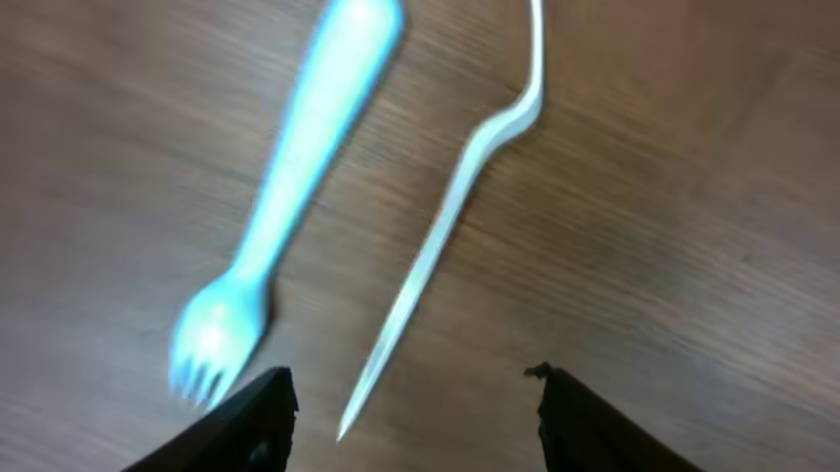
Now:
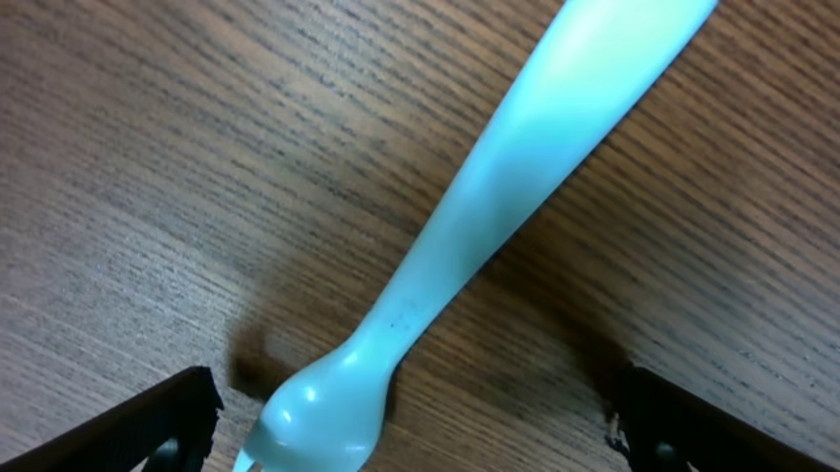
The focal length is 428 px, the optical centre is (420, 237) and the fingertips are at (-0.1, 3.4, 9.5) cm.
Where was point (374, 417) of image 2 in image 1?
[257, 313]
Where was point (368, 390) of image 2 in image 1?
[253, 293]
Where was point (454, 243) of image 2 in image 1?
[287, 190]
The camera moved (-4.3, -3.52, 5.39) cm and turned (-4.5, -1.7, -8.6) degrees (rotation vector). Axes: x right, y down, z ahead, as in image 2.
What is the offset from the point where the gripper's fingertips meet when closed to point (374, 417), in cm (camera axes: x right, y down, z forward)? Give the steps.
In image 1: (257, 313)
Lens distortion: small
Corrected for the turn = (257, 313) rotated by (4.5, 1.7, 8.6) degrees = (266, 255)
Parallax in y = 255 - 417 = -162 px
Pixels from centre = 255 - 237 = 18 px
Depth = (focal length · move down - pixels from centre · move ahead) / parallax = (428 · (-3.52) - 18 · 5.39) / (-162) = (-1506.56 - 97.02) / (-162) = -1603.58 / (-162) = 9.9 cm
Right of the camera = (x - centre x) · depth / focal length = (374 - 420) · 9.9 / 428 = -1.1 cm
Down from the camera = (y - centre y) · depth / focal length = (417 - 237) · 9.9 / 428 = 4.2 cm
From the fingertips = (right, down, depth) - fingertips = (-1.1, 4.2, 9.9) - (-0.1, 3.4, 9.5) = (-1.0, 0.8, 0.4) cm
Would the fingertips close on that exact spot? yes
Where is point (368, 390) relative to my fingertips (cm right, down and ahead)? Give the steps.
In image 1: (253, 293)
Lens distortion: small
Corrected for the turn = (253, 293) rotated by (4.5, 1.7, 8.6) degrees = (264, 235)
Parallax in y = 235 - 390 = -155 px
Pixels from centre = 235 - 237 = -2 px
Depth = (focal length · move down - pixels from centre · move ahead) / parallax = (428 · (-3.52) - (-2) · 5.39) / (-155) = (-1506.56 - (-10.78)) / (-155) = -1495.78 / (-155) = 9.7 cm
Right of the camera = (x - centre x) · depth / focal length = (368 - 420) · 9.7 / 428 = -1.2 cm
Down from the camera = (y - centre y) · depth / focal length = (390 - 237) · 9.7 / 428 = 3.5 cm
From the fingertips = (right, down, depth) - fingertips = (-1.2, 3.5, 9.7) - (-0.1, 3.4, 9.5) = (-1.1, 0.1, 0.2) cm
Would the fingertips close on that exact spot? yes
